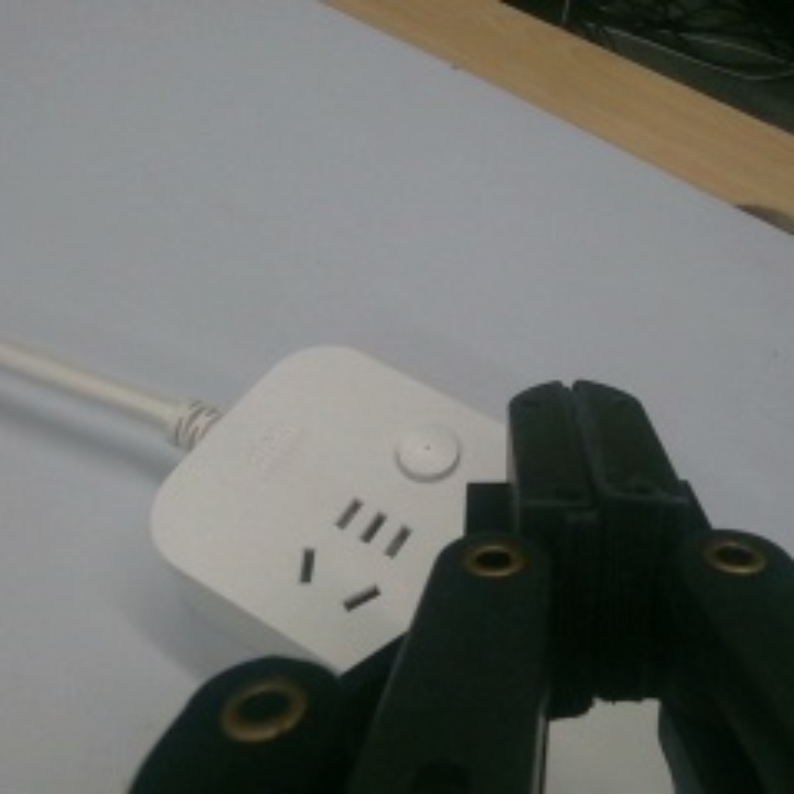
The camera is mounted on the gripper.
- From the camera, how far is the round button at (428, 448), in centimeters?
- 16.7 centimeters
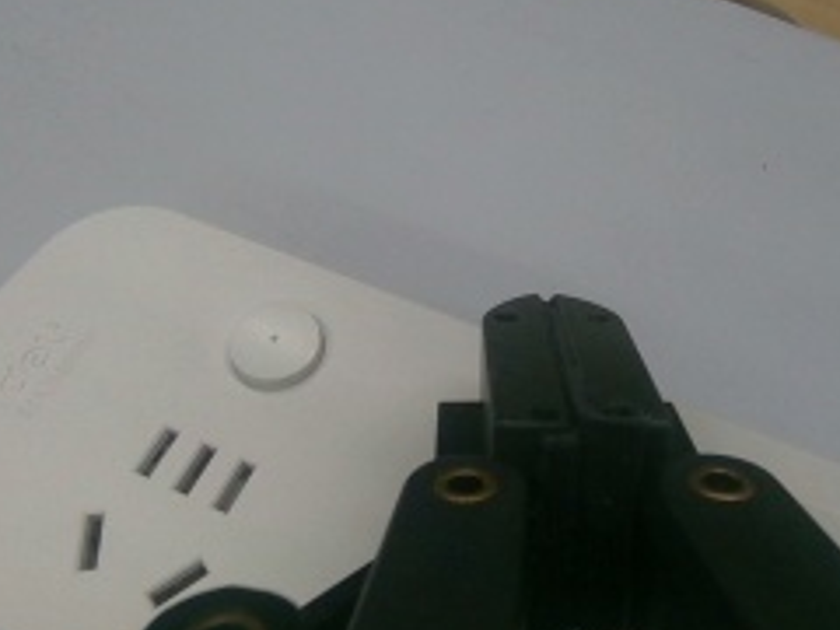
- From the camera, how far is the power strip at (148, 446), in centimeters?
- 10.8 centimeters
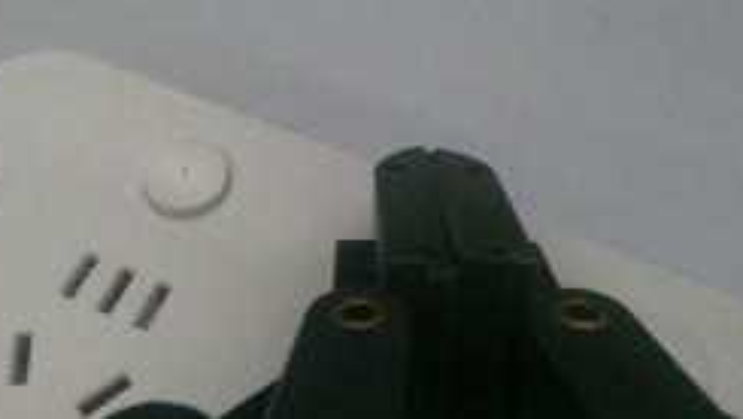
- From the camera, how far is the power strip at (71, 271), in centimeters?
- 10.2 centimeters
